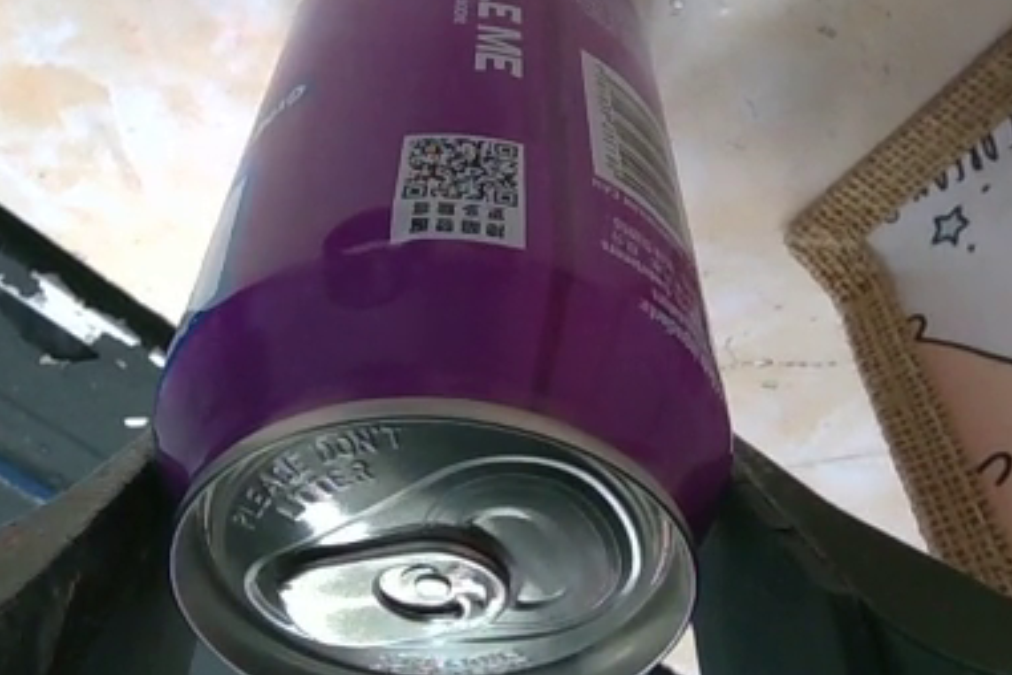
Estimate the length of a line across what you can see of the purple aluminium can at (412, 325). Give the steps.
Physical span: about 5.7 cm
Opposite edges: (167, 356), (697, 291)
Span in the image = sqrt((697 - 167)^2 + (356 - 291)^2) = 534 px
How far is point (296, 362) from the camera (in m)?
0.096
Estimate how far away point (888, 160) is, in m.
0.206
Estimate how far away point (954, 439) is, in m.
0.175
